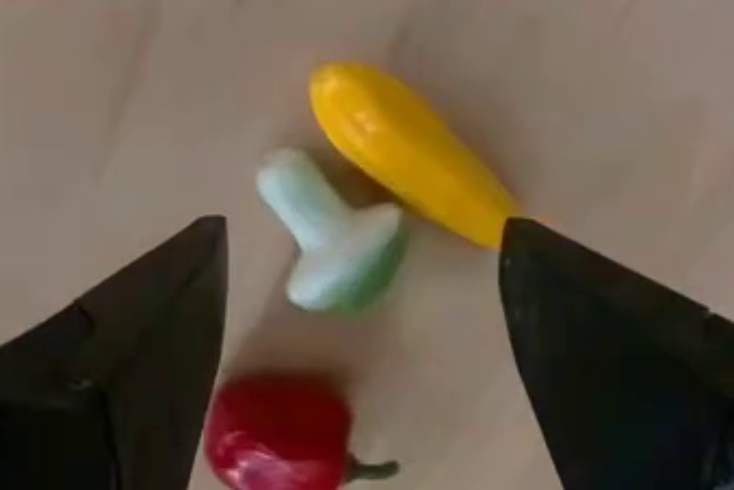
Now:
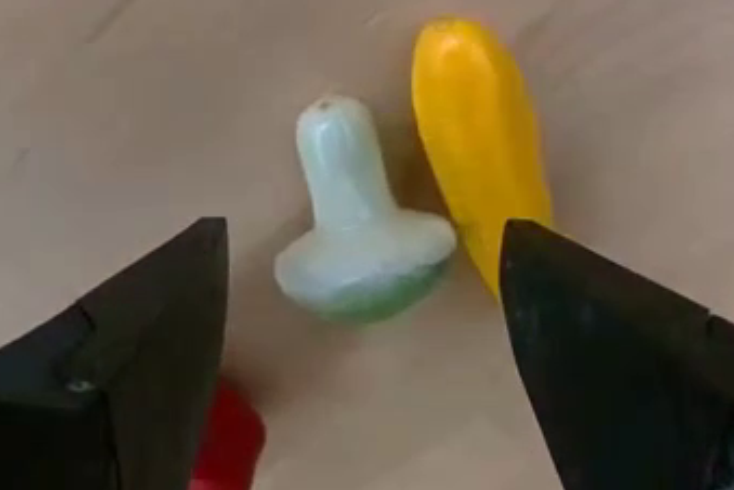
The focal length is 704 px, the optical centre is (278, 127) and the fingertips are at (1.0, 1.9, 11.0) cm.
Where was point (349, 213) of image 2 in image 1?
[321, 231]
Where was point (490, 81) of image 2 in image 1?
[366, 99]
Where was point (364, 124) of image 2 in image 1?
[301, 162]
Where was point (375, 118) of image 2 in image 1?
[307, 152]
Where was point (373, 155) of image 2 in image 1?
[318, 180]
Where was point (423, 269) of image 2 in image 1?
[381, 250]
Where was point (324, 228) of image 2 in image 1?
[309, 250]
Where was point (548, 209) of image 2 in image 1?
[482, 168]
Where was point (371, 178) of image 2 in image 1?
[325, 199]
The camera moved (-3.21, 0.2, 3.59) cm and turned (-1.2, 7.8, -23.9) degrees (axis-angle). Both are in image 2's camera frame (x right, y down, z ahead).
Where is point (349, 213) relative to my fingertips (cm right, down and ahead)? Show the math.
Match in image 1: (321, 231)
Lens distortion: small
Corrected for the turn = (321, 231) rotated by (1.2, -7.8, 23.9) degrees = (185, 206)
Parallax in x = 185 - 349 = -164 px
Pixels from centre = 185 - 278 = -93 px
Depth = (focal length * move right - pixels from centre * move ahead) / parallax = (704 * (-3.21) - (-93) * 3.59) / (-164) = (-2259.84 - (-333.87)) / (-164) = -1925.97 / (-164) = 11.7 cm
Right of the camera = (x - centre x) * depth / focal length = (349 - 278) * 11.7 / 704 = 1.2 cm
Down from the camera = (y - centre y) * depth / focal length = (213 - 127) * 11.7 / 704 = 1.4 cm
Offset = (right, down, depth) - fingertips = (1.2, 1.4, 11.7) - (1.0, 1.9, 11.0) = (0.2, -0.5, 0.7) cm
Would closing now pinch that exact spot? maybe
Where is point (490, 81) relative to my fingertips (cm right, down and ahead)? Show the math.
Match in image 1: (366, 99)
Lens distortion: small
Corrected for the turn = (366, 99) rotated by (1.2, -7.8, 23.9) degrees = (279, 103)
Parallax in x = 279 - 490 = -211 px
Pixels from centre = 279 - 278 = 1 px
Depth = (focal length * move right - pixels from centre * move ahead) / parallax = (704 * (-3.21) - 1 * 3.59) / (-211) = (-2259.84 - 3.59) / (-211) = -2263.43 / (-211) = 10.7 cm
Right of the camera = (x - centre x) * depth / focal length = (490 - 278) * 10.7 / 704 = 3.2 cm
Down from the camera = (y - centre y) * depth / focal length = (81 - 127) * 10.7 / 704 = -0.7 cm
Offset = (right, down, depth) - fingertips = (3.2, -0.7, 10.7) - (1.0, 1.9, 11.0) = (2.2, -2.6, -0.3) cm
Would closing now pinch that exact spot? no
